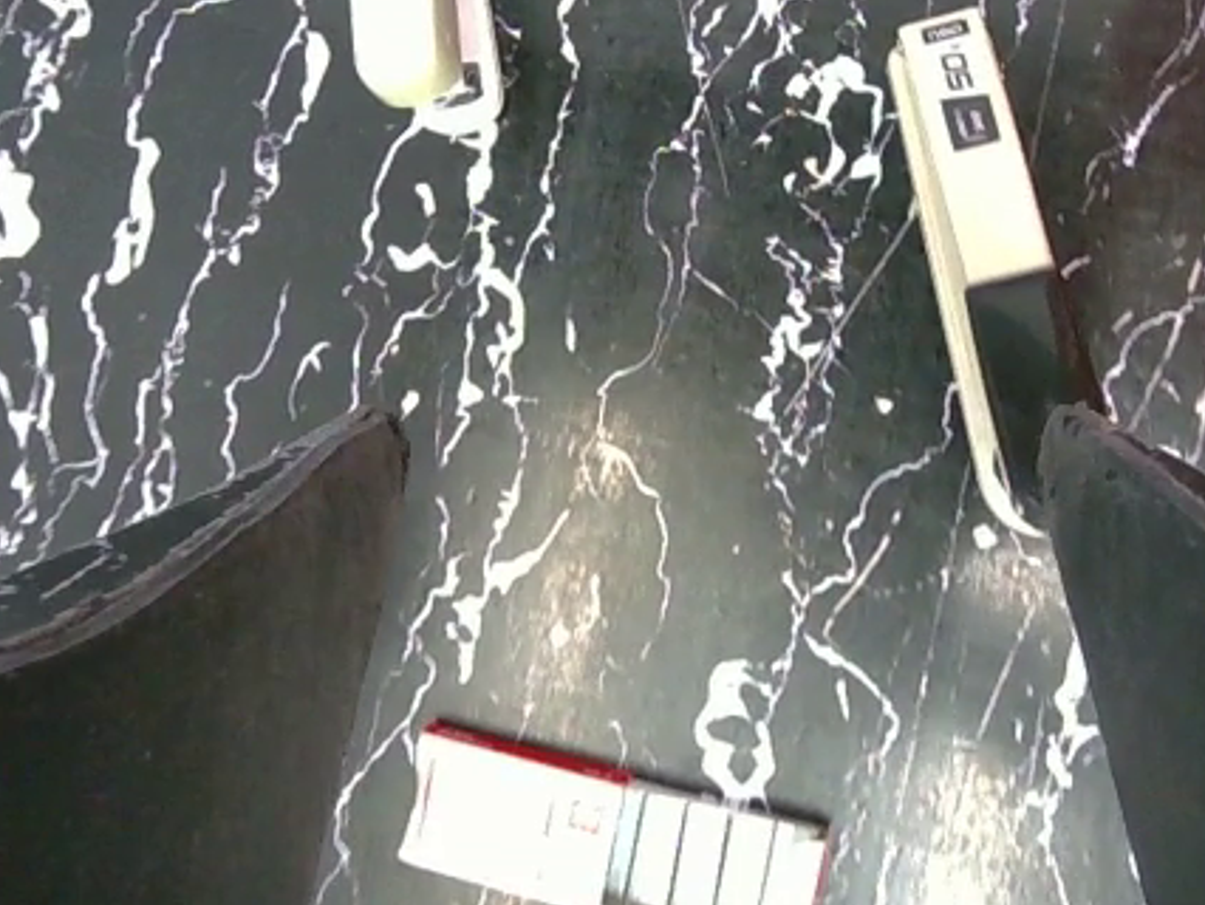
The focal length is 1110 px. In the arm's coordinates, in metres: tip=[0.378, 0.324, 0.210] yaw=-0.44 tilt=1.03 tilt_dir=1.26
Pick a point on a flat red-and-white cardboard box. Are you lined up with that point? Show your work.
Flat red-and-white cardboard box: at (618, 849)
Where the gripper would land if lowered straight down: (867, 452)
Offset right in the image ~ -0.078 m
Offset up in the image ~ -0.119 m
Image right, in the arm's axes = (cos(yaw), sin(yaw)) = (cos(-0.44), sin(-0.44)) = (0.905, -0.426)
Image up, in the arm's axes = (-sin(yaw), cos(yaw)) = (0.426, 0.905)
Move = offset right * image right + offset up * image up = -0.078 * (0.905, -0.426) + (-0.119) * (0.426, 0.905) = (-0.121, -0.074) m
Goal = tip + move = (0.378, 0.324) + (-0.121, -0.074) = (0.257, 0.250) m
Length of the move = sqrt((-0.121)**2 + (-0.074)**2) = 0.142 m
Lined up (within 0.02 m)? 0.142 >= 0.02, so no
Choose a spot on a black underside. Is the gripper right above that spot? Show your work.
Black underside: at (1022, 346)
Where the gripper would land if lowered straight down: (867, 452)
Offset right in the image ~ 0.044 m
Offset up in the image ~ 0.025 m
Image right, in the arm's axes = (cos(yaw), sin(yaw)) = (cos(-0.44), sin(-0.44)) = (0.905, -0.426)
Image up, in the arm's axes = (-sin(yaw), cos(yaw)) = (0.426, 0.905)
Move = offset right * image right + offset up * image up = 0.044 * (0.905, -0.426) + 0.025 * (0.426, 0.905) = (0.050, 0.004) m
Goal = tip + move = (0.378, 0.324) + (0.050, 0.004) = (0.428, 0.328) m
Length of the move = sqrt(0.050**2 + 0.004**2) = 0.050 m
Lined up (within 0.02 m)? 0.050 >= 0.02, so no
